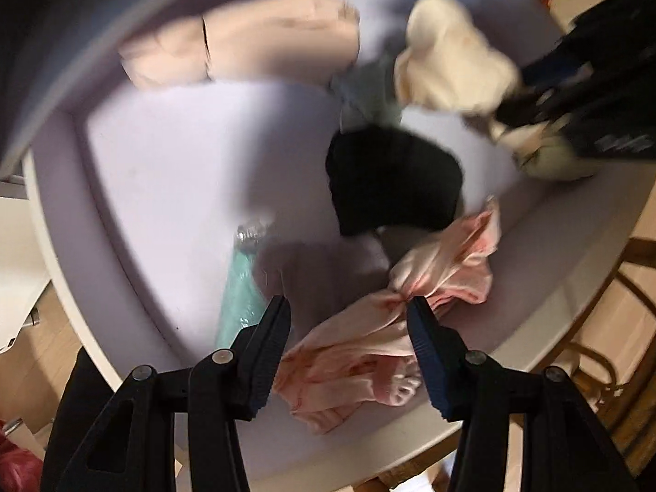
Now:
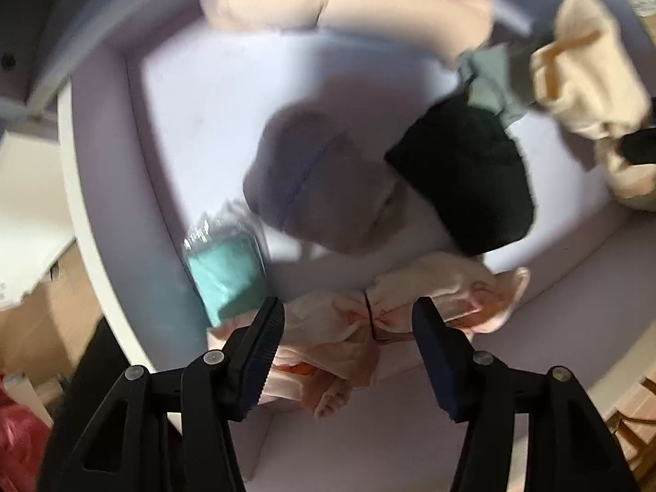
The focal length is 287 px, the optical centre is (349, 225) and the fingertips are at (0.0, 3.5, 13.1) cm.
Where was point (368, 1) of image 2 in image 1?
[245, 51]
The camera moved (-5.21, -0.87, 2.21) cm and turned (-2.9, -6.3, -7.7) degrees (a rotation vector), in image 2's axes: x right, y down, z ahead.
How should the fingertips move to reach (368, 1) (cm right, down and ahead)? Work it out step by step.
In image 1: (245, 51)
Lens distortion: too large to triangulate
Depth ≈ 13.3 cm
Right of the camera ≈ 1.1 cm
Down from the camera ≈ -13.4 cm
Offset = (right, down, depth) − fingertips = (1.1, -13.4, 13.3) − (0.0, 3.5, 13.1) = (1.1, -16.9, 0.2) cm
Between the fingers? no
